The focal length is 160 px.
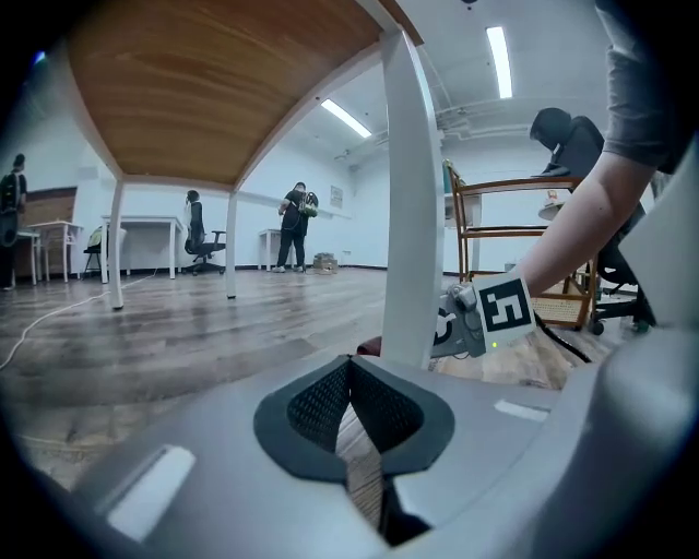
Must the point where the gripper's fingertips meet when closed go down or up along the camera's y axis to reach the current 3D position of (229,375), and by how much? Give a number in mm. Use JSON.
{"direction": "down", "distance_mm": 166}

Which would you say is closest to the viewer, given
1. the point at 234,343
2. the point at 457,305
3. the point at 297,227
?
the point at 457,305

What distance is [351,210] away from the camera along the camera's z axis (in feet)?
15.046

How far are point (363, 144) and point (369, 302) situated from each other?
413.7 cm

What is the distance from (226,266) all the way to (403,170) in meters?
1.101

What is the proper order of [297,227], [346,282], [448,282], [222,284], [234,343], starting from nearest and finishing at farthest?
[234,343] < [222,284] < [346,282] < [448,282] < [297,227]

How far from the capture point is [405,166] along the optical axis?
6.05 inches

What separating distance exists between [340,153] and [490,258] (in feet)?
14.039

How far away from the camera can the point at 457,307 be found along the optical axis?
20.3 centimetres

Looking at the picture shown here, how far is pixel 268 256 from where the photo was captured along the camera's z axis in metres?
2.667

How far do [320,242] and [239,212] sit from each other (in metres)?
1.953

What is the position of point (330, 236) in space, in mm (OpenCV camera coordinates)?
(-468, -1053, 4206)

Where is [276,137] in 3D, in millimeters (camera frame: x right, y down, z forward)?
(-242, -474, 433)

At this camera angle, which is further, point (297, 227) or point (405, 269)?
point (297, 227)

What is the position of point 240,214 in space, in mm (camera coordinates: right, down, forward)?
(-1974, -1145, 2617)

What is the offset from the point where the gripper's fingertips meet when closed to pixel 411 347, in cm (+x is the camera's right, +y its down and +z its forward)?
(5.9, 2.3, 5.3)

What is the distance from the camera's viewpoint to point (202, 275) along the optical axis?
182.4 cm

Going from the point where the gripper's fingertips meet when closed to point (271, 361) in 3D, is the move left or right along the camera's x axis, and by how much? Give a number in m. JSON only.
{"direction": "left", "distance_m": 0.201}

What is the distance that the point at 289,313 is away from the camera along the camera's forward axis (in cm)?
72.4

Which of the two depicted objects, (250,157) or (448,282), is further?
(448,282)

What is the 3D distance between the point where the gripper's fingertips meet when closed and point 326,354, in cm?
36.1

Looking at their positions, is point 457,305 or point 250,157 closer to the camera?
point 457,305

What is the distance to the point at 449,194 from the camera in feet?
3.237

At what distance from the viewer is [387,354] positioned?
18.2cm

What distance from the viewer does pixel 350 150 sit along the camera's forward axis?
11.508 ft

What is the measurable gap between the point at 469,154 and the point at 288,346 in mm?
4376

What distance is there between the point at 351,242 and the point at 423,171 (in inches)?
184.79
